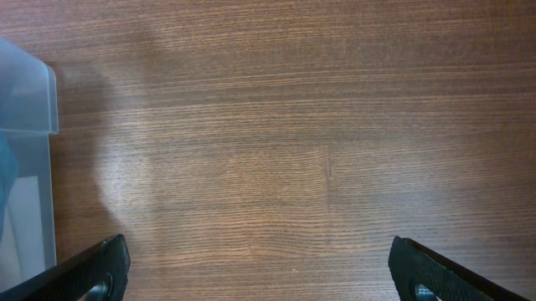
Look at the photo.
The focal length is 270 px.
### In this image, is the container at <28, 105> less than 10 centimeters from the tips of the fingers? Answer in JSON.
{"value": false}

